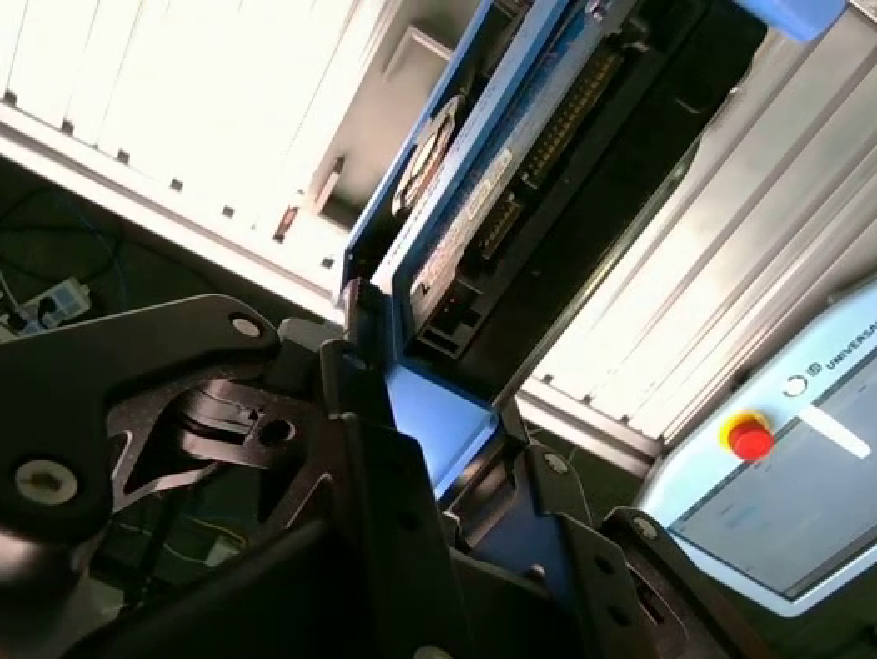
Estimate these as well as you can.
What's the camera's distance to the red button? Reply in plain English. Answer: The red button lies at roughly 0.490 m from the camera.
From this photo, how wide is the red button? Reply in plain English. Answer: The red button is approximately 0.031 m in width.
